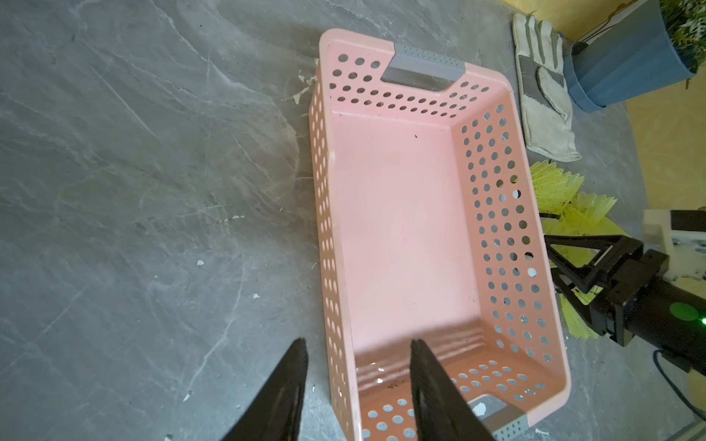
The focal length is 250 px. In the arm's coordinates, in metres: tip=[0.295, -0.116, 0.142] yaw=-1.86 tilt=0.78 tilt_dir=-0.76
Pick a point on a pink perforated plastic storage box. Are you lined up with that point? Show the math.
Pink perforated plastic storage box: pixel (435, 267)
Spot straight below the gripper: (292, 306)
Error right in the picture ≈ 0.159 m
Error up in the picture ≈ 0.031 m
Picture right, in the arm's axes = (cos(yaw), sin(yaw)) = (cos(-1.86), sin(-1.86)) = (-0.285, -0.958)
Picture up, in the arm's axes = (-sin(yaw), cos(yaw)) = (0.958, -0.285)
Move = error right × picture right + error up × picture up = 0.159 × (-0.285, -0.958) + 0.031 × (0.958, -0.285) = (-0.016, -0.161) m
Target = tip + move = (0.295, -0.116) + (-0.016, -0.161) = (0.279, -0.277) m
Distance to move = √((-0.016)² + (-0.161)²) = 0.162 m
Lined up (within 0.02 m)? 0.162 ≥ 0.02, so no
